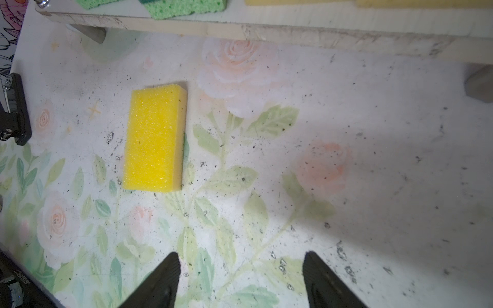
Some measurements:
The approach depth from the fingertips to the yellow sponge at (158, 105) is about 14.6 cm.
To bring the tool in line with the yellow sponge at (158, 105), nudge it left.
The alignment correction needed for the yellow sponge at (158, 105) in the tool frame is 9.4 cm left and 5.3 cm up.
